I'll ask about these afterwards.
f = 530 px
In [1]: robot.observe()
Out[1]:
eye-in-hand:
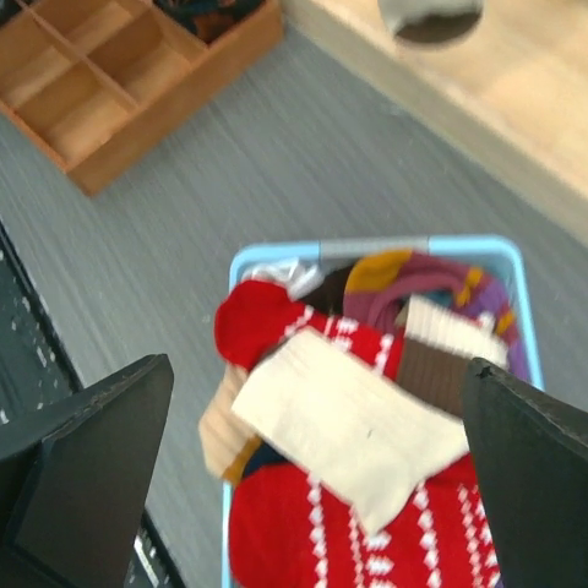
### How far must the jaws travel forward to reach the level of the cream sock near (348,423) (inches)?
2.8 inches

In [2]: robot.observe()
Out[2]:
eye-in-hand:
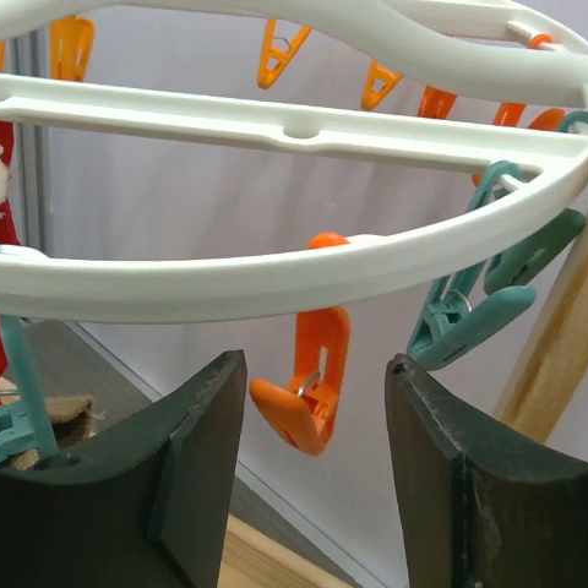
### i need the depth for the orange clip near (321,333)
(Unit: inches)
5.3 inches

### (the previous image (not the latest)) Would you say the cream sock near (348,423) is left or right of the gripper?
Right

